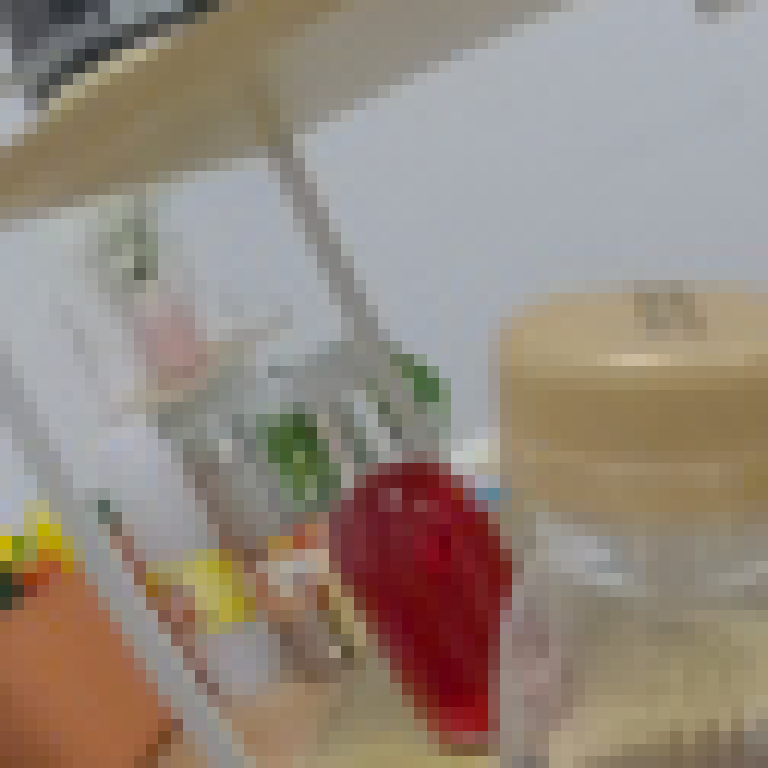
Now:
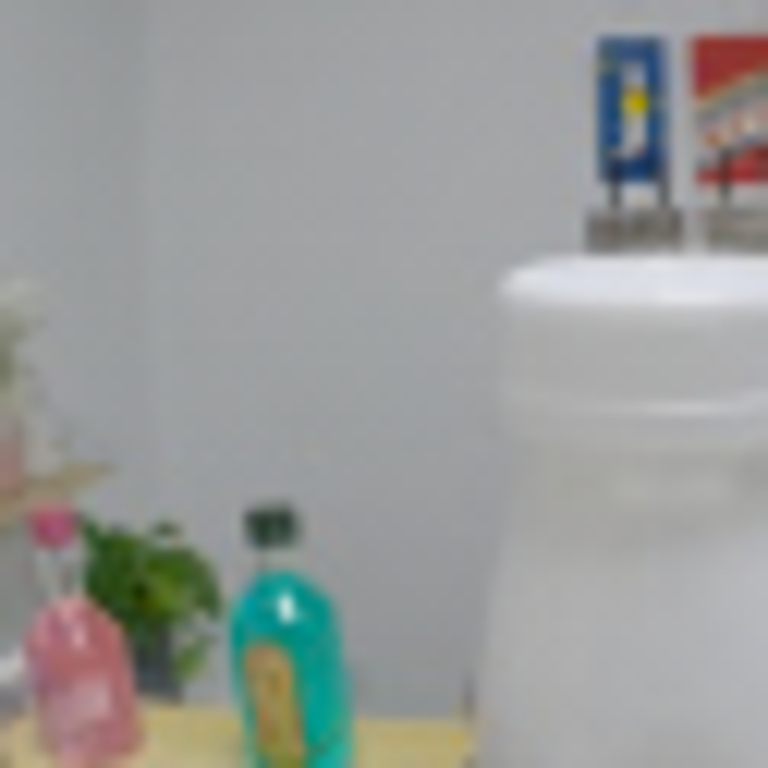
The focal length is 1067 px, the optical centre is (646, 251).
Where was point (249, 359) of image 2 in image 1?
[386, 184]
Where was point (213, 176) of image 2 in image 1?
hidden
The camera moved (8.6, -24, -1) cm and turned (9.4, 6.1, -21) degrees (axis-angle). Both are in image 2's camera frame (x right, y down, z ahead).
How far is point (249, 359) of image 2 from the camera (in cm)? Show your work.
Match in image 1: (386, 184)
Lens distortion: too large to triangulate
Depth by eye ≈ 204.7 cm
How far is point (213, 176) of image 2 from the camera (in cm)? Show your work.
Match in image 1: hidden, so can't triangulate
Depth by eye ≈ 204.6 cm
